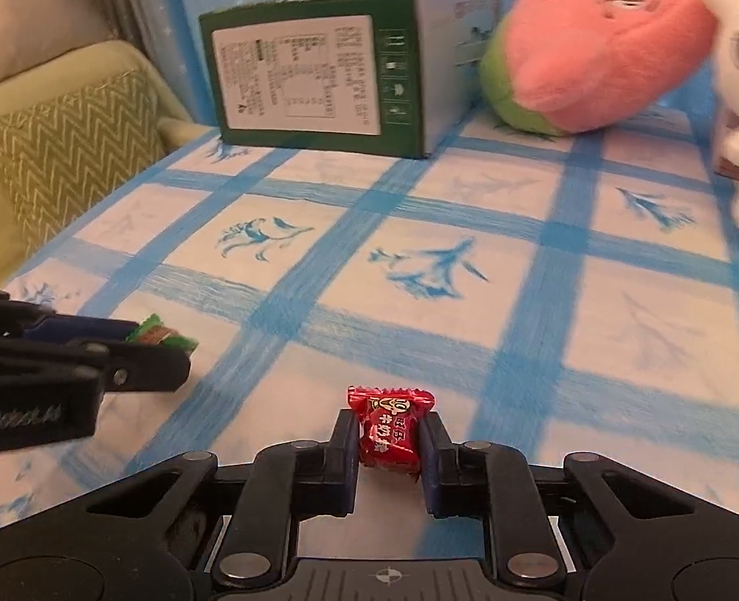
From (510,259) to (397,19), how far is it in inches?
7.19

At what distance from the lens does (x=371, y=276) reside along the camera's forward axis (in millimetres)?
255

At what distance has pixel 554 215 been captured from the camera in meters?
0.28

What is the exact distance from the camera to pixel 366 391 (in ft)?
0.50

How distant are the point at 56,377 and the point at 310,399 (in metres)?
0.11

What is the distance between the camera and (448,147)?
368 mm

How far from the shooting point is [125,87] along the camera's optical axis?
0.95 m

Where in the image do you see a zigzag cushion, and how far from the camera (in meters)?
(68, 147), 0.864 meters

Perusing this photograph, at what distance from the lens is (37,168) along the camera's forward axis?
82.9cm

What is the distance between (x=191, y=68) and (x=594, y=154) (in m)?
1.11

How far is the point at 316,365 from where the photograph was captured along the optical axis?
21.5 cm

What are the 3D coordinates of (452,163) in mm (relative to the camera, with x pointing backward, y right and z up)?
(-347, 60, 100)

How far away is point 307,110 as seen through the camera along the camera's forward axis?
37.2 centimetres

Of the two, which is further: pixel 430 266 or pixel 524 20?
pixel 524 20

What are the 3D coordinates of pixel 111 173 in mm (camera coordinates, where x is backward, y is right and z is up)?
(-946, -564, 277)

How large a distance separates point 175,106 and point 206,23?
2.980 ft

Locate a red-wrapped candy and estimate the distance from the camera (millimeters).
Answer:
[390, 430], 136 millimeters

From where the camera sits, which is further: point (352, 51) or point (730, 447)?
point (352, 51)

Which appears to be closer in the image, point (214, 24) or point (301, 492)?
point (301, 492)
